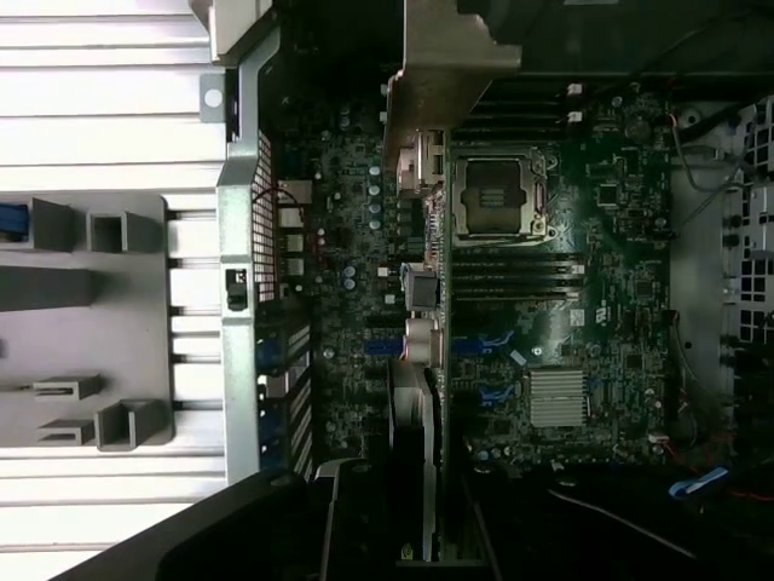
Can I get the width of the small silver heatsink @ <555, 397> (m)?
0.043
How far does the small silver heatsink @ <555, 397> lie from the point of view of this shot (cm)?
37.6
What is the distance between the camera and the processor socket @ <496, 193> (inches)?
14.6
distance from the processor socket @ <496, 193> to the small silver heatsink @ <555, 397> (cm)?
16.8
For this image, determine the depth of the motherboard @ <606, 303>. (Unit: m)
0.378
